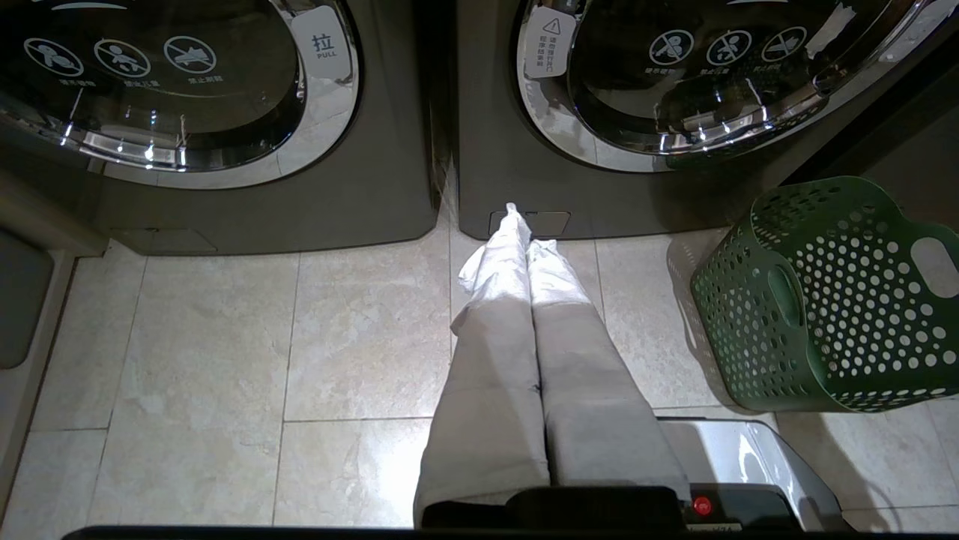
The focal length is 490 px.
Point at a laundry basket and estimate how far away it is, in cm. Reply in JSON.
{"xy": [830, 327], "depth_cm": 99.9}
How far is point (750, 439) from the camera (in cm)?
75.7
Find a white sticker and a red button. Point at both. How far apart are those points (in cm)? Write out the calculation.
White sticker: at (551, 25), depth ≈ 56.8 cm
Red button: at (700, 505), depth ≈ 71.2 cm
Offset across the image ≈ 67.2 cm
Depth offset = 71.2 − 56.8 = 14.4 cm
Straight-line distance = √(offset across the image² + depth offset²) = √(67.2² + 14.4²) = 68.7 cm
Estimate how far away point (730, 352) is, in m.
0.97
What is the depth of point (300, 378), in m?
1.02
